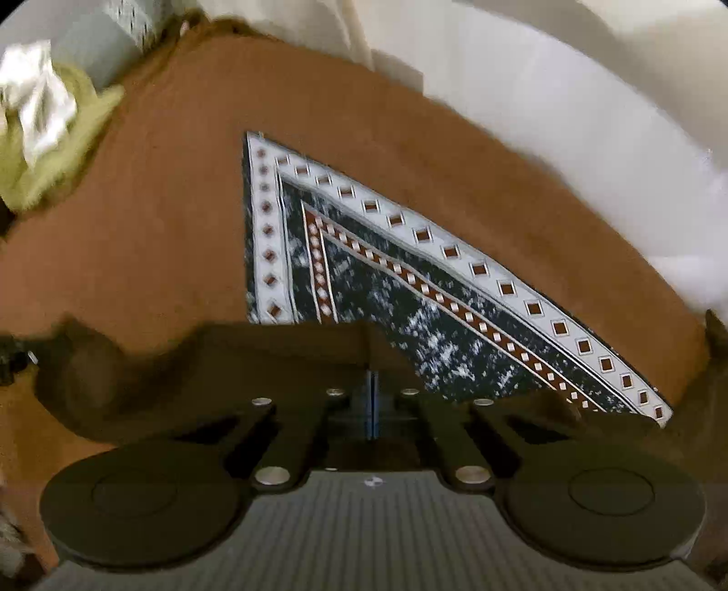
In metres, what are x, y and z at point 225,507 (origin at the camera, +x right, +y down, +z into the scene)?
(-0.024, 0.036, 0.043)

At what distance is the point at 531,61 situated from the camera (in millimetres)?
186

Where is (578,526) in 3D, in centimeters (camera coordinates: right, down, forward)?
(3.3, 3.7, 3.5)

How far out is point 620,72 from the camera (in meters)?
0.14

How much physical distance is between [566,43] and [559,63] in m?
0.02

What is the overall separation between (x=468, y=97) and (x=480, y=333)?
0.702 feet

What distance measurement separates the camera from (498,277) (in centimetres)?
20.8

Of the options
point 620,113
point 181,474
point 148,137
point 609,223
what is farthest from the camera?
point 148,137

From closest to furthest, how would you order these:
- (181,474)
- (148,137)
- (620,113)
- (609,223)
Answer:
(181,474), (620,113), (609,223), (148,137)

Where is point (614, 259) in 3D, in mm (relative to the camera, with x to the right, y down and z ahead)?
(192, -23, 213)

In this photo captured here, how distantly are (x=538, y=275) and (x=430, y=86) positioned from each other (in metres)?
0.21

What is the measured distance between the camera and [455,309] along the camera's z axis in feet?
0.66

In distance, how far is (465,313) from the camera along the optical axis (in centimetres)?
20.1

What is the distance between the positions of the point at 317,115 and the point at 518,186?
7.27 inches

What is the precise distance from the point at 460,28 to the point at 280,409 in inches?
11.29

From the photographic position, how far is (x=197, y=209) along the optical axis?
0.791 ft

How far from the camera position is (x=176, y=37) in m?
0.39

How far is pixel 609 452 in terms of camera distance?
0.05 metres

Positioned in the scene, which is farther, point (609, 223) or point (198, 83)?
point (198, 83)

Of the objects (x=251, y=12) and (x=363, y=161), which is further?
(x=251, y=12)

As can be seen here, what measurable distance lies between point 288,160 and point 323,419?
22.4 cm

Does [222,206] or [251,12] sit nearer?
[222,206]

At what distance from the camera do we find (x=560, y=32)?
0.486 ft
